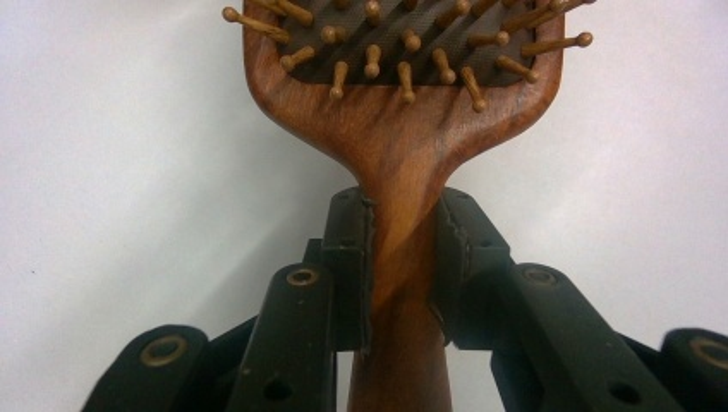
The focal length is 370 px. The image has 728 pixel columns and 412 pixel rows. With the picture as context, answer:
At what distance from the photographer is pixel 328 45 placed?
78mm

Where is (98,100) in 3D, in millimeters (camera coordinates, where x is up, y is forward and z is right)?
(54, 189, -136)

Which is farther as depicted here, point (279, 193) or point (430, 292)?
point (279, 193)

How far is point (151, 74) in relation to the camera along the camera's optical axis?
0.631 feet

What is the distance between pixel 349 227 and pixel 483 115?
0.038 m

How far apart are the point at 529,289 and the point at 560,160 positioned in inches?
5.33

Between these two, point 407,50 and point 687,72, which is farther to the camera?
point 687,72

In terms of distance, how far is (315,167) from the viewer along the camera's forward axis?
0.180 meters

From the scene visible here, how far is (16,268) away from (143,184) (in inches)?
2.65

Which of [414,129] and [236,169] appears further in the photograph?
[236,169]

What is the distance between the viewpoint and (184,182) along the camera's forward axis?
7.05 inches

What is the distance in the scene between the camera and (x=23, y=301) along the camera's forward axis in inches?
6.61

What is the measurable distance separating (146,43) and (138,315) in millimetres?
139

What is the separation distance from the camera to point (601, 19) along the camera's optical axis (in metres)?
0.195

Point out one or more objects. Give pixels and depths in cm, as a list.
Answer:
- handle (400,249): 8.7 cm

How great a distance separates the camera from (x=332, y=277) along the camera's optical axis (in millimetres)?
70

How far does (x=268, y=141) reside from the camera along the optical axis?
183 millimetres

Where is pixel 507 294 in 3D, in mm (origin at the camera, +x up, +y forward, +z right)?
(-16, 69, 26)
